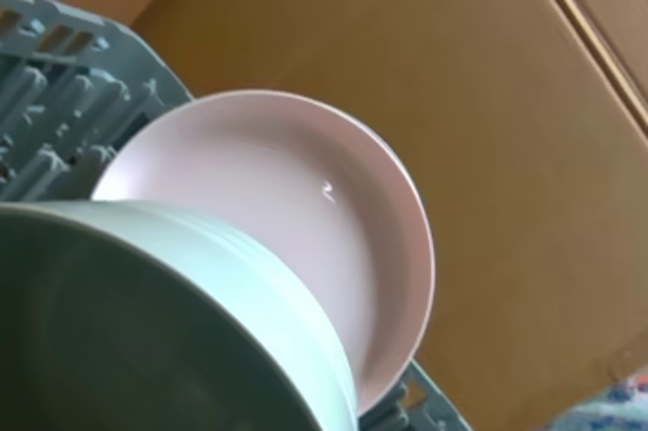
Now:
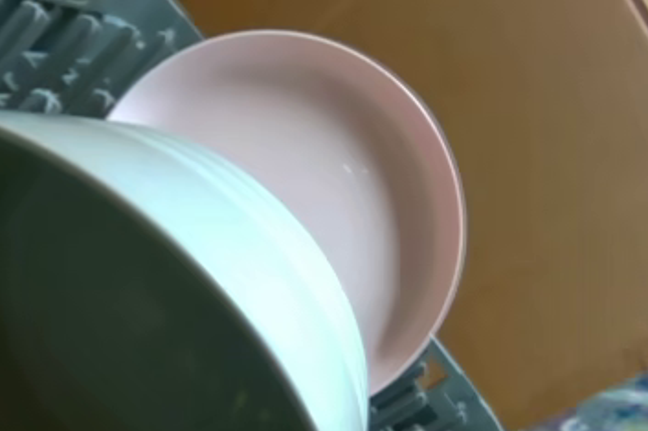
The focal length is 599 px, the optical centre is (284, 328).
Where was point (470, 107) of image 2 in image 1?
[437, 140]
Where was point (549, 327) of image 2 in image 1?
[522, 345]
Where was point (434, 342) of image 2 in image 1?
[413, 363]
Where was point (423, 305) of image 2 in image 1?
[400, 332]
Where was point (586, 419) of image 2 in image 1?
out of view
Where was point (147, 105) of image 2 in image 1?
[141, 159]
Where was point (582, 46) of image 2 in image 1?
[538, 81]
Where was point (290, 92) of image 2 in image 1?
[271, 144]
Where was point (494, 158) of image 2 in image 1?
[462, 187]
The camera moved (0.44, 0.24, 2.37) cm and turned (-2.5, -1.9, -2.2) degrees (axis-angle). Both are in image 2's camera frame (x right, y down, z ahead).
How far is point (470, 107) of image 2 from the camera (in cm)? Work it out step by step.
In image 1: (437, 140)
Lens distortion: small
With the camera's turn undone = (437, 140) rotated by (2.5, 1.9, 2.2) degrees = (469, 116)
Shift in y = 116 − 107 = 9 px, too small to triangulate
Estimated depth ≈ 72.5 cm
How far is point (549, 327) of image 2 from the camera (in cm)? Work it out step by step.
In image 1: (522, 345)
Lens distortion: small
With the camera's turn undone = (522, 345) rotated by (2.5, 1.9, 2.2) degrees = (545, 329)
Shift in x = 545 − 549 = -4 px, too small to triangulate
Estimated depth ≈ 79.3 cm
